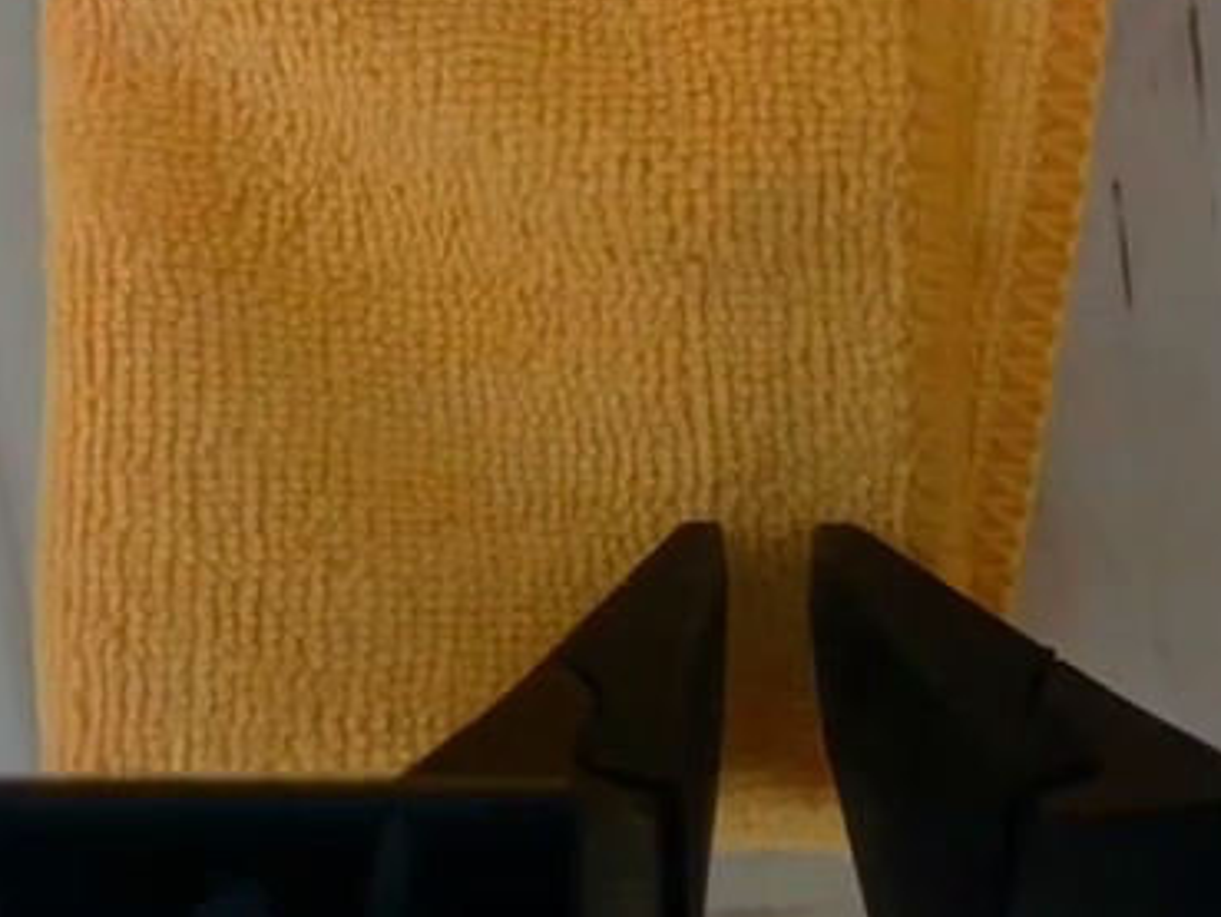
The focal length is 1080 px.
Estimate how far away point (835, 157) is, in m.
0.106
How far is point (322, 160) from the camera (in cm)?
10.9
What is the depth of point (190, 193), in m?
0.108
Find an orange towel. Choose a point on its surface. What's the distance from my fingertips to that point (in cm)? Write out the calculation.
Where the fingertips would meet: at (789, 586), depth ≈ 11.0 cm
Orange towel: at (574, 84), depth ≈ 10.7 cm
Ahead = object depth − fingertip depth = 10.7 − 11.0 = -0.3 cm
Right of the fingertips ≈ -2.2 cm
Down from the fingertips ≈ -5.1 cm
Total distance = √(ahead² + right² + down²) = √((-0.3)² + (-2.2)² + (-5.1)²) = 5.6 cm
